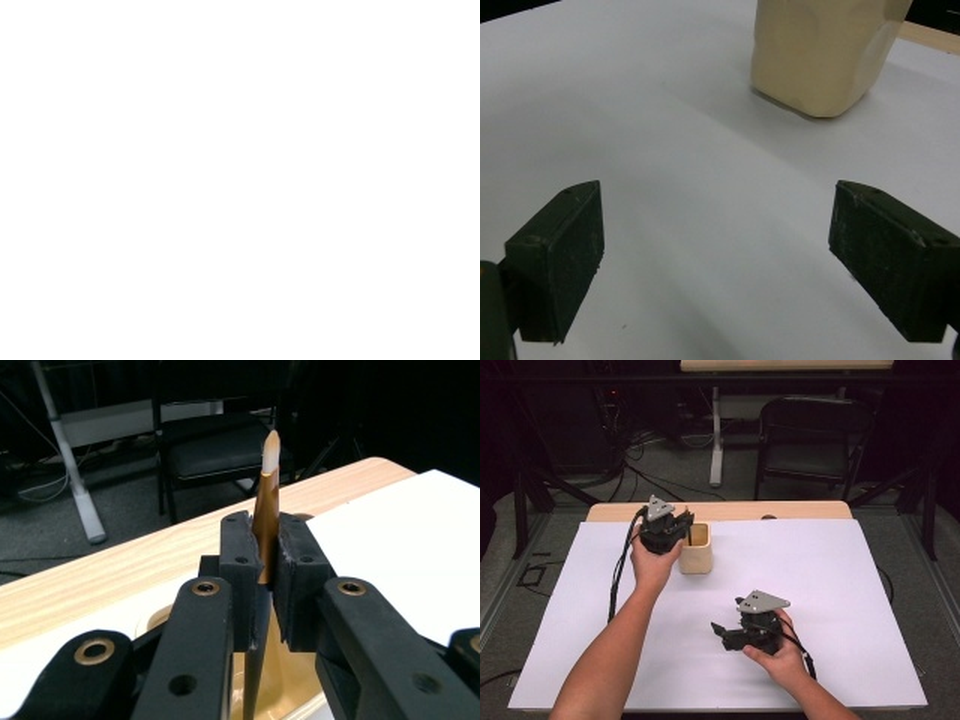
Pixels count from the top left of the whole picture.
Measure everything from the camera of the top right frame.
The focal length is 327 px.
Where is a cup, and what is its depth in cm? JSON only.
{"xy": [821, 51], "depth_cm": 20.3}
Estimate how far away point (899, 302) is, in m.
0.072
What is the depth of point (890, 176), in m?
0.204
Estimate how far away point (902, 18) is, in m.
0.219
